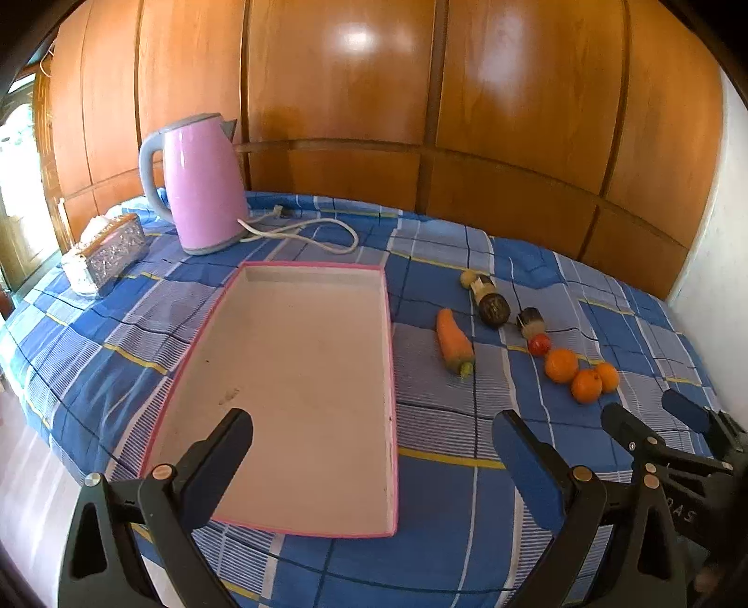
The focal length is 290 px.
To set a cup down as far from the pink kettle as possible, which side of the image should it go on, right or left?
right
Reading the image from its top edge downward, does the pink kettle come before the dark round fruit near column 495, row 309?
yes
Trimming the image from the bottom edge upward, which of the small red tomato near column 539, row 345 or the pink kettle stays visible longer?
the pink kettle
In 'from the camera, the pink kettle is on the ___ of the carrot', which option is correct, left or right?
left
